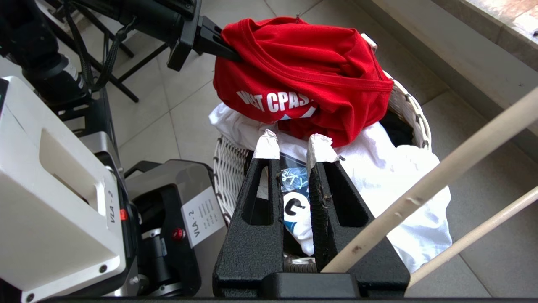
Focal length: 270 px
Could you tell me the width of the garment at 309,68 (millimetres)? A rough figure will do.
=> ~154 mm
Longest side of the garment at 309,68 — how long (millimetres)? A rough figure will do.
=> ~238 mm
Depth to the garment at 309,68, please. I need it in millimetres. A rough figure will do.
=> ~357 mm
